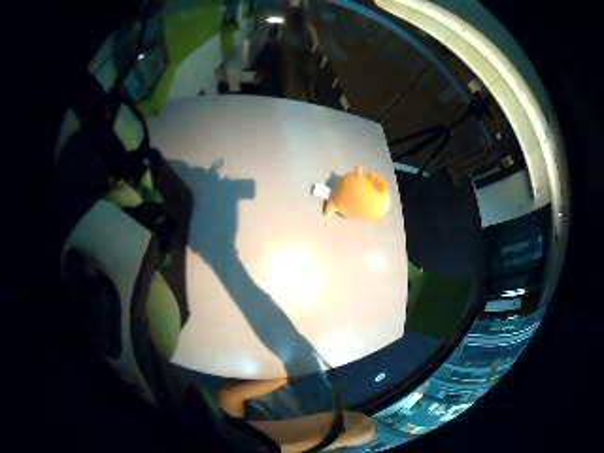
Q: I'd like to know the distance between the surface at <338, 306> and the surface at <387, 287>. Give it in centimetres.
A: roughly 16.7 cm
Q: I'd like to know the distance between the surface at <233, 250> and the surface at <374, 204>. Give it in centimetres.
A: roughly 29.9 cm
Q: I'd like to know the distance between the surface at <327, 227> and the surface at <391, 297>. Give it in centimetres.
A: roughly 30.1 cm
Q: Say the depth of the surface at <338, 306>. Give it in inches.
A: roughly 12.2 in
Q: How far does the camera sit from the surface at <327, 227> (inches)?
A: roughly 13.3 in
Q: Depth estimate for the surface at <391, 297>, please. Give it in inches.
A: roughly 13.9 in
